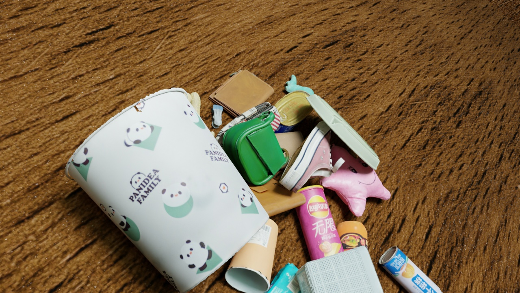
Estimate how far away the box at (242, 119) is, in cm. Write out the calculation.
Opposite edges: (216, 136), (280, 119)
Real size ≈ 14.4 cm
Apparent size = √((280 - 216)² + (136 - 119)²) = 66 px
Focal length ≈ 370 px
Depth = focal length × real size / apparent size = 370 × 14.4 / 66 = 80.7 cm
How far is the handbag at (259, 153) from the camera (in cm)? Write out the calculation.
Opposite edges: (238, 123), (264, 184)
Real size ≈ 13.4 cm
Apparent size = √((264 - 238)² + (184 - 123)²) = 66 px
Depth = focal length × real size / apparent size = 370 × 13.4 / 66 = 75.1 cm
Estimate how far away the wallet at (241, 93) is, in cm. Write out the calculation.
Opposite edges: (225, 110), (260, 78)
Real size ≈ 11.4 cm
Apparent size = √((260 - 225)² + (110 - 78)²) = 47 px
Depth = focal length × real size / apparent size = 370 × 11.4 / 47 = 89.7 cm
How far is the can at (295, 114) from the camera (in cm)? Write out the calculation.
Opposite edges: (275, 132), (308, 101)
Real size ≈ 11.2 cm
Apparent size = √((308 - 275)² + (132 - 101)²) = 45 px
Depth = focal length × real size / apparent size = 370 × 11.2 / 45 = 92.1 cm
